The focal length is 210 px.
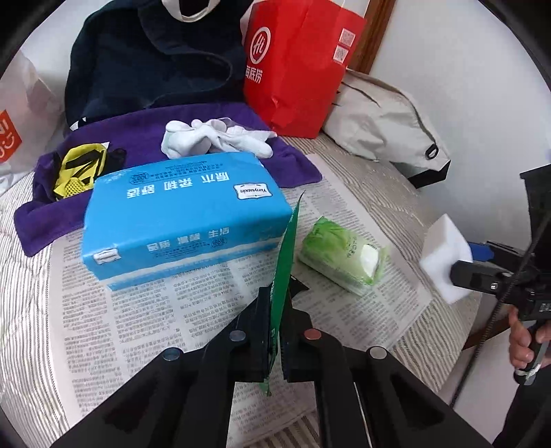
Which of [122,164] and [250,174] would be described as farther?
[122,164]

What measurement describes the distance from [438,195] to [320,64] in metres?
0.441

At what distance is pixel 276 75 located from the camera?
0.867 feet

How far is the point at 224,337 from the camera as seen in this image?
78 mm

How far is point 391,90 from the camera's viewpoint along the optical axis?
0.286 m

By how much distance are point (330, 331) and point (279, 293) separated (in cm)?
8.9

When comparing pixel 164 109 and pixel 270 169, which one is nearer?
pixel 270 169

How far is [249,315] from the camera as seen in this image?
9.2 cm

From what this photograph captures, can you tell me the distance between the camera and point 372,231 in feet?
0.807

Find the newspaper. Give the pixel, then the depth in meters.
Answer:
[138,317], 0.131 meters

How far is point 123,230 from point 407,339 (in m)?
0.264

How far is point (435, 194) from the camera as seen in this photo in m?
0.432

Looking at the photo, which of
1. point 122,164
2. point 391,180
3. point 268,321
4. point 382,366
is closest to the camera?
point 382,366

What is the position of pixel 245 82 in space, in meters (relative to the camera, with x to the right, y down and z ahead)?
(-0.055, -0.325, 0.347)

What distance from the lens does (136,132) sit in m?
0.262

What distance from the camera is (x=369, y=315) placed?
171 millimetres

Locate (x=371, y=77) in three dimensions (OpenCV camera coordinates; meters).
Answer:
(0.207, -0.338, 0.309)

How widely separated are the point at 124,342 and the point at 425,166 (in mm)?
525
